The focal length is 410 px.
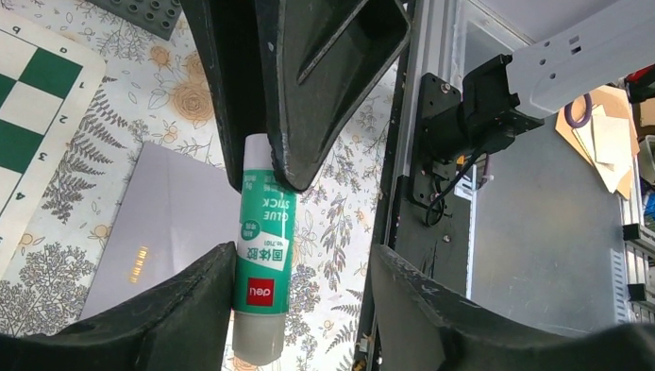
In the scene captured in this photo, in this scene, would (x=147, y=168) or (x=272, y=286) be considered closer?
(x=272, y=286)

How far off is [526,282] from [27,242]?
0.599m

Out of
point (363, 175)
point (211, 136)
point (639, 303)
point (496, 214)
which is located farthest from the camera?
point (639, 303)

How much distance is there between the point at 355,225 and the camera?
46.5cm

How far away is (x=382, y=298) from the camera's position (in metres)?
0.115

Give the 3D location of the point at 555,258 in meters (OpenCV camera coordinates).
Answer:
(0.352, 0.113, 0.636)

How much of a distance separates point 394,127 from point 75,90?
36.3cm

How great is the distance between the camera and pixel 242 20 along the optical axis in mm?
146

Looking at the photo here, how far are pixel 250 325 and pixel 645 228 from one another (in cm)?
87.5

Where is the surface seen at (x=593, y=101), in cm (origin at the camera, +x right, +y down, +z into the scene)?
(50.6, -16.0, 79.9)

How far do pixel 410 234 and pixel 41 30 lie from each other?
43.1 cm

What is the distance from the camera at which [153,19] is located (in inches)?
15.63

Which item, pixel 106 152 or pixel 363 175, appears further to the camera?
pixel 363 175

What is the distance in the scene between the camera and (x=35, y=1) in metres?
0.354

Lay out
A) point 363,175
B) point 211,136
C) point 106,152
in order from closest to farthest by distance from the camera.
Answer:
point 106,152, point 211,136, point 363,175

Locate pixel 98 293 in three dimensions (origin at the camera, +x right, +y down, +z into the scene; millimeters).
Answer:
(-185, 87, 315)

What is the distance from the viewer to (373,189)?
1.615ft

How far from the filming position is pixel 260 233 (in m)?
0.128

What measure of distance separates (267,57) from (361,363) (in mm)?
390

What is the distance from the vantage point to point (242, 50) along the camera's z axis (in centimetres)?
14.6

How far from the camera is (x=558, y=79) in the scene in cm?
39.3

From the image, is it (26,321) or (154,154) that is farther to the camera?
(154,154)

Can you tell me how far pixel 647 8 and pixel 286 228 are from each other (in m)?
0.370
